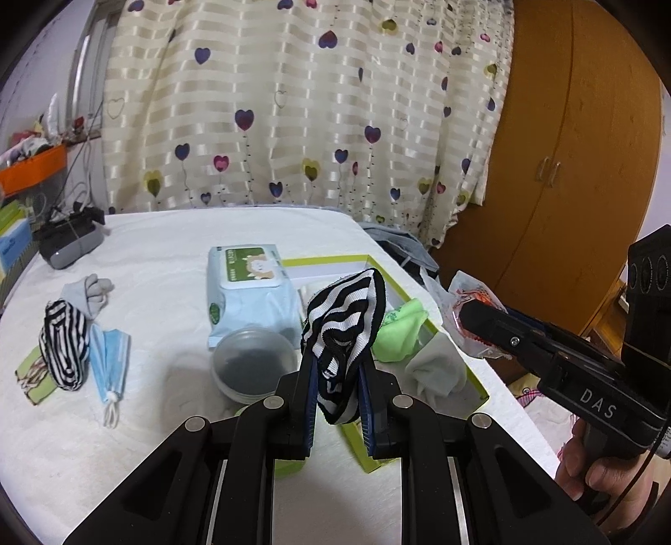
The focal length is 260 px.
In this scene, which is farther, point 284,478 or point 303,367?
point 284,478

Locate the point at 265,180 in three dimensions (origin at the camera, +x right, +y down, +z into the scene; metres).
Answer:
(-0.201, -0.299, 0.684)

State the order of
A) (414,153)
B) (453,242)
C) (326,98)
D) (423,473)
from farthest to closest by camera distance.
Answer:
(453,242)
(414,153)
(326,98)
(423,473)

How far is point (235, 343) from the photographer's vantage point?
0.650ft

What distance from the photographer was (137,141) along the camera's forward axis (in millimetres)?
423

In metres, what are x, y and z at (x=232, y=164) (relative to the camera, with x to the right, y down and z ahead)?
(-0.294, -0.346, 0.641)

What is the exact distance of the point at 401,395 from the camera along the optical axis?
80 mm

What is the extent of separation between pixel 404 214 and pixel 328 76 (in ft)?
1.980

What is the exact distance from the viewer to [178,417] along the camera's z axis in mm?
180

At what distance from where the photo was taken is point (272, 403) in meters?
0.077

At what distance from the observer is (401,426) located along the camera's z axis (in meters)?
0.070

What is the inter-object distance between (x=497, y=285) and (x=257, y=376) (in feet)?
3.292

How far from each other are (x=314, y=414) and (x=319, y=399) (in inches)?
0.93

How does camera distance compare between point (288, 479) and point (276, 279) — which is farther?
point (276, 279)

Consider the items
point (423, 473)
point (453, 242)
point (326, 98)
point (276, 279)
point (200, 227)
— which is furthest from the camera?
point (453, 242)

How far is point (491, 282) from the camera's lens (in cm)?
91.7

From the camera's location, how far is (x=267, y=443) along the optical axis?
0.063 m

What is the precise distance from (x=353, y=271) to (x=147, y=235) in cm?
38.9

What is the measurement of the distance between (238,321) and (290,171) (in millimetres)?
614

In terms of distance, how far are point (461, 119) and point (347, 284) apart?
993 millimetres

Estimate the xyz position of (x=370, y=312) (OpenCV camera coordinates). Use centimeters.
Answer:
(1.5, 1.2, 11.0)

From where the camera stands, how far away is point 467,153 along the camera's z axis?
0.795 meters

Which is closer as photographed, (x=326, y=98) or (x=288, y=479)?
(x=288, y=479)
